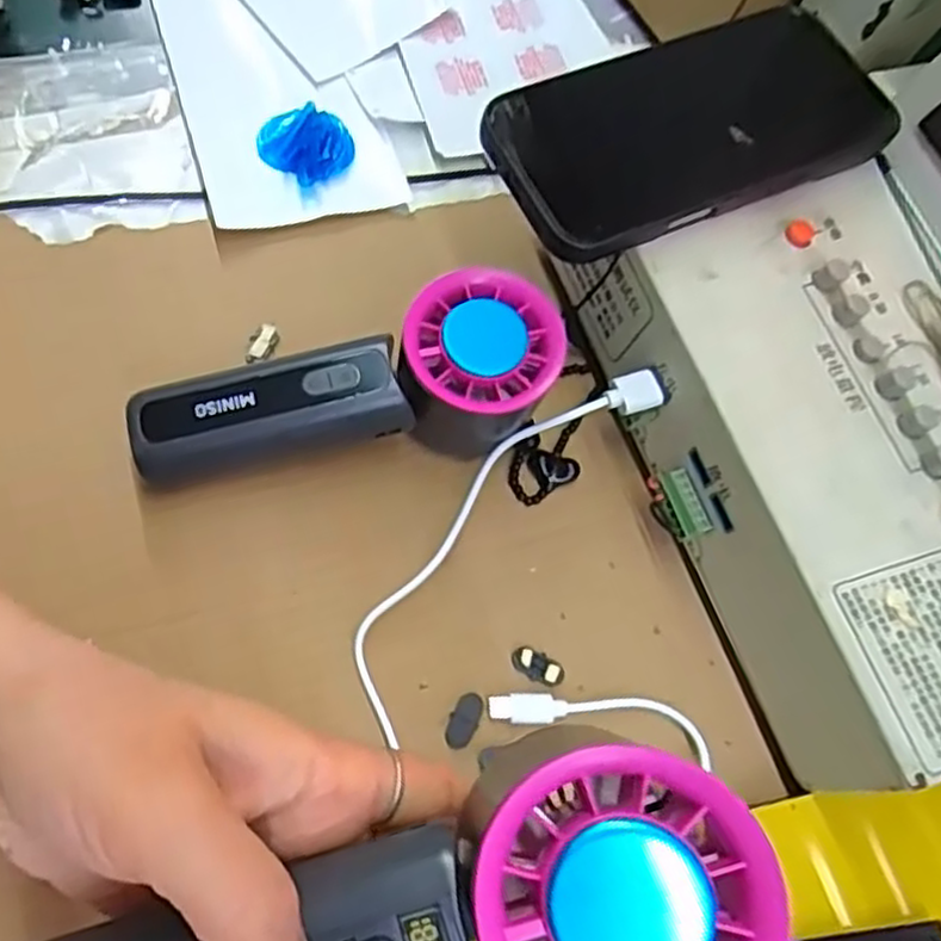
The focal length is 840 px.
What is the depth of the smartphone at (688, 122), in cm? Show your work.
Edge pixels: (511, 196), (860, 67)
Physical size parallel to the image plane ≈ 14.0 cm
Size in the image = sqrt((860 - 511)^2 + (196 - 67)^2) = 372 px
Distance from the camera = focal length * physical size / size in the image = 840 * 14.0 / 372 = 31.6 cm
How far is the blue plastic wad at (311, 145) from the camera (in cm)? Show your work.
Edge pixels: (267, 121), (348, 170)
Physical size parallel to the image plane ≈ 4.3 cm
Size in the image = sqrt((348 - 267)^2 + (170 - 121)^2) = 95 px
Distance from the camera = focal length * physical size / size in the image = 840 * 4.3 / 95 = 38.0 cm
